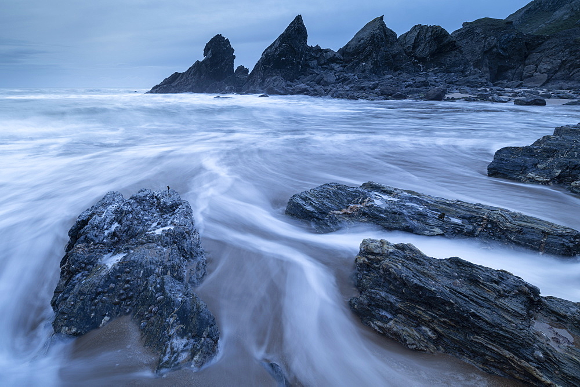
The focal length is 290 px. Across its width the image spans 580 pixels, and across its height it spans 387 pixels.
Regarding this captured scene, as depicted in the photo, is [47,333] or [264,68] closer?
[47,333]

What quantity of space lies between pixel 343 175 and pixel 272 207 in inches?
79.0

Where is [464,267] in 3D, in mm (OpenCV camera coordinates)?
(1310, 558, 2174)

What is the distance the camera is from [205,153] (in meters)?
7.82

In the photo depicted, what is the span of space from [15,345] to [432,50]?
48738mm

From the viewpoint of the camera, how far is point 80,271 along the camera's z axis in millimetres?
2367

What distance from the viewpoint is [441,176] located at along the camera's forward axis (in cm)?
579

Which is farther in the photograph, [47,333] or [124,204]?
[124,204]

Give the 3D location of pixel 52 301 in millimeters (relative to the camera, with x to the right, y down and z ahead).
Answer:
(-1913, 871, 2338)

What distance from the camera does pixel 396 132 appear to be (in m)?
10.9

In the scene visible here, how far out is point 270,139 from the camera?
9961 millimetres

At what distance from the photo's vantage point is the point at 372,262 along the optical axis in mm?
2469

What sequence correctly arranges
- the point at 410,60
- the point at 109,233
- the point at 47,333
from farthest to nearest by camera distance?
1. the point at 410,60
2. the point at 109,233
3. the point at 47,333

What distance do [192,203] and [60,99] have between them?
25.6m

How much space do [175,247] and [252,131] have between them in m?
9.47

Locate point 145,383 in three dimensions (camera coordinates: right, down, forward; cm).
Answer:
(-90, 118, 180)

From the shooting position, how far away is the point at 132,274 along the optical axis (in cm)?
232

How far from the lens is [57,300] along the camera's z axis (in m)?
2.28

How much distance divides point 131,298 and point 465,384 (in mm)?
2380

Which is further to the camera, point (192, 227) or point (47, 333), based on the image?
point (192, 227)

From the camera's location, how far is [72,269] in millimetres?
2367

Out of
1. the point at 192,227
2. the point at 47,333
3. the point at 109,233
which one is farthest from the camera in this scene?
the point at 192,227

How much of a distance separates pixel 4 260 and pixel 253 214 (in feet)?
9.23
